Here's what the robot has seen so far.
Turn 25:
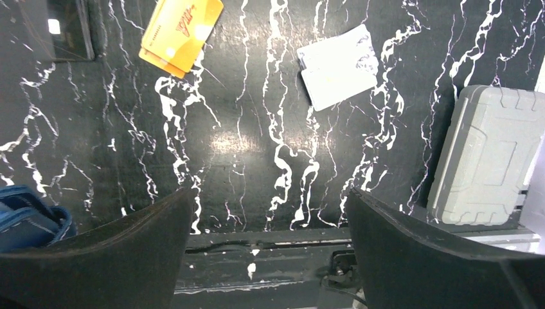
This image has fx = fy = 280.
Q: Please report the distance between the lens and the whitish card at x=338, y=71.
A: Measured from the camera, the whitish card at x=338, y=71 is 34.5 centimeters away.
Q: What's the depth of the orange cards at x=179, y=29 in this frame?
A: The range from the camera to the orange cards at x=179, y=29 is 30.6 centimeters.
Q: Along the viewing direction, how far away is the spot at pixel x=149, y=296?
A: The z-distance from the camera to the spot at pixel x=149, y=296 is 9.5 centimeters.
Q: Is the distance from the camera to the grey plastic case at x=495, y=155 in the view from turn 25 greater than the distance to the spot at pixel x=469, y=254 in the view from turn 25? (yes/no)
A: yes
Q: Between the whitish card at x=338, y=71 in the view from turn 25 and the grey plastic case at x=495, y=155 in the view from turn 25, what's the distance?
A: The Euclidean distance from the whitish card at x=338, y=71 in the view from turn 25 to the grey plastic case at x=495, y=155 in the view from turn 25 measures 25.2 centimeters.
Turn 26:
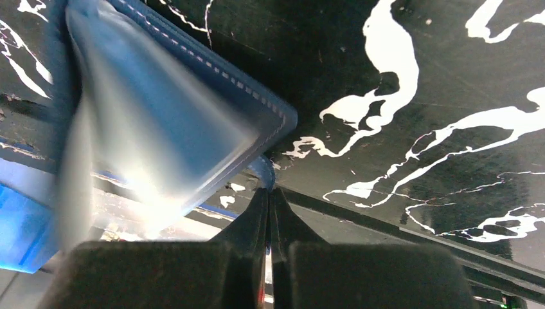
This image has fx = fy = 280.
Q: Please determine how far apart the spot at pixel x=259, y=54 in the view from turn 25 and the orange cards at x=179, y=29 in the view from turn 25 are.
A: The distance separating the spot at pixel x=259, y=54 in the view from turn 25 and the orange cards at x=179, y=29 in the view from turn 25 is roughly 9.4 centimeters.
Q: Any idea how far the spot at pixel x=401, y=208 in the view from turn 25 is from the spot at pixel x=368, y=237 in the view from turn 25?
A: distance from the spot at pixel x=401, y=208 in the view from turn 25 to the spot at pixel x=368, y=237 in the view from turn 25 is roughly 37.2 centimeters
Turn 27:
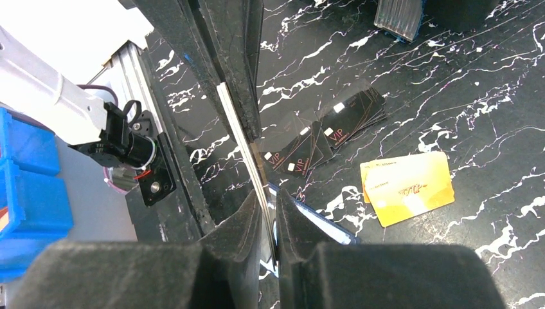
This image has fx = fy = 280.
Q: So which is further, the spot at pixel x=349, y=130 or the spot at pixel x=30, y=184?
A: Of the spot at pixel x=349, y=130 and the spot at pixel x=30, y=184, the one farther from the camera is the spot at pixel x=30, y=184.
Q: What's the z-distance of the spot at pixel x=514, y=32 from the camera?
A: The picture puts the spot at pixel x=514, y=32 at a depth of 34.8 centimeters.
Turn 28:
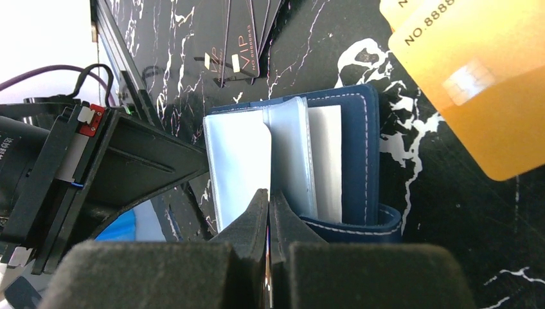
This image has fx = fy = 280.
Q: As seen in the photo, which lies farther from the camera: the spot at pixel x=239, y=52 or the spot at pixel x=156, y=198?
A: Of the two, the spot at pixel x=239, y=52 and the spot at pixel x=156, y=198, the farther is the spot at pixel x=156, y=198.
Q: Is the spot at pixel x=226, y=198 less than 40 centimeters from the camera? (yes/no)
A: yes
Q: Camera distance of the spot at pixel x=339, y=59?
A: Seen from the camera, the spot at pixel x=339, y=59 lies at a depth of 12.3 centimeters.
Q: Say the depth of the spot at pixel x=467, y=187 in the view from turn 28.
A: The estimated depth of the spot at pixel x=467, y=187 in the view from turn 28 from the camera is 9.1 centimeters.
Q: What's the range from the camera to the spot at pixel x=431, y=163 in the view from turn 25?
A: From the lens, the spot at pixel x=431, y=163 in the view from turn 25 is about 42.6 centimeters away.
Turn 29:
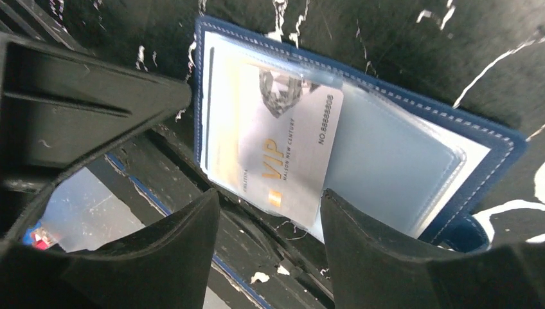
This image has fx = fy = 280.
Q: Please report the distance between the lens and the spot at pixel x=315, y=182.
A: The range from the camera to the spot at pixel x=315, y=182 is 14.8 centimeters.
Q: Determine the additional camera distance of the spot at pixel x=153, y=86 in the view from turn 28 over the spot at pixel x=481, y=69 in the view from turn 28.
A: The spot at pixel x=153, y=86 in the view from turn 28 is farther from the camera than the spot at pixel x=481, y=69 in the view from turn 28 by 26.3 centimeters.
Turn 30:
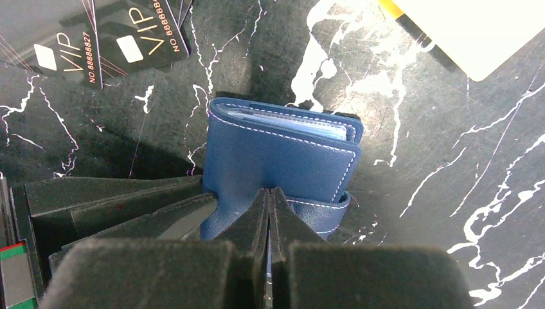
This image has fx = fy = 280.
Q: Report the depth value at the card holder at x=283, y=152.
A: In camera coordinates, the card holder at x=283, y=152 has a depth of 13.4 centimeters.
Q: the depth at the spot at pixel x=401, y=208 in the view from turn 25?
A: The spot at pixel x=401, y=208 in the view from turn 25 has a depth from the camera of 44.2 centimeters.
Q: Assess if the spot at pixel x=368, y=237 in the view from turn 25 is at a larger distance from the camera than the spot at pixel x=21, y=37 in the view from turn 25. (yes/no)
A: no
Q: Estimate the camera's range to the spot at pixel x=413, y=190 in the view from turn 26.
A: In camera coordinates, the spot at pixel x=413, y=190 in the view from turn 26 has a depth of 13.5 centimeters.
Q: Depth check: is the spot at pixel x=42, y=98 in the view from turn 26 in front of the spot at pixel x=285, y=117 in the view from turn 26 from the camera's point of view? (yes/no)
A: no
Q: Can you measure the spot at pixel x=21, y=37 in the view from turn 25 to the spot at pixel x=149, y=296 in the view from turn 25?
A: Straight-line distance, the spot at pixel x=21, y=37 in the view from turn 25 to the spot at pixel x=149, y=296 in the view from turn 25: 35.3 centimeters.
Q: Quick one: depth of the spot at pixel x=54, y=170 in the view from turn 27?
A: From the lens, the spot at pixel x=54, y=170 in the view from turn 27 is about 62.8 centimeters away.
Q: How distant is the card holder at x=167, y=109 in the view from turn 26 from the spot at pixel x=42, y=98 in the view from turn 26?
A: The spot at pixel x=42, y=98 in the view from turn 26 and the card holder at x=167, y=109 in the view from turn 26 sit about 9.5 centimeters from each other.
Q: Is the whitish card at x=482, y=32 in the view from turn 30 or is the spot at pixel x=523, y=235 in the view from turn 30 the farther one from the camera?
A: From the camera's viewpoint, the farther of the whitish card at x=482, y=32 in the view from turn 30 and the spot at pixel x=523, y=235 in the view from turn 30 is the spot at pixel x=523, y=235 in the view from turn 30.
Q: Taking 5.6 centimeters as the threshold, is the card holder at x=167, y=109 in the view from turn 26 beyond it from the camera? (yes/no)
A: yes
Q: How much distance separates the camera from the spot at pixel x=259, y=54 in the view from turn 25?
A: The camera is separated from the spot at pixel x=259, y=54 in the view from turn 25 by 34.1 centimeters.
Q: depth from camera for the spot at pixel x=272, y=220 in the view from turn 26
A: In camera coordinates, the spot at pixel x=272, y=220 in the view from turn 26 has a depth of 10.1 centimeters.
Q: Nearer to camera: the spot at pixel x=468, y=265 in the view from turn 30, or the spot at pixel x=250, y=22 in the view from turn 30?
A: Of the spot at pixel x=468, y=265 in the view from turn 30 and the spot at pixel x=250, y=22 in the view from turn 30, the one in front from the camera's view is the spot at pixel x=250, y=22 in the view from turn 30.
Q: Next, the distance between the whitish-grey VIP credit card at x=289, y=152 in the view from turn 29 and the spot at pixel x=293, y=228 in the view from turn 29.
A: distance from the whitish-grey VIP credit card at x=289, y=152 in the view from turn 29 to the spot at pixel x=293, y=228 in the view from turn 29 is roughly 7.2 centimeters
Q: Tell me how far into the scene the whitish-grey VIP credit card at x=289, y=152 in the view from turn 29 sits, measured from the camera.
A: From where the picture was taken, the whitish-grey VIP credit card at x=289, y=152 in the view from turn 29 is about 14.8 centimeters away.
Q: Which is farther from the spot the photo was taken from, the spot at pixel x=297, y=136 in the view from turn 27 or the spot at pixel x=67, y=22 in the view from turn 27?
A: Between the spot at pixel x=297, y=136 in the view from turn 27 and the spot at pixel x=67, y=22 in the view from turn 27, the greater distance from the camera belongs to the spot at pixel x=67, y=22 in the view from turn 27.
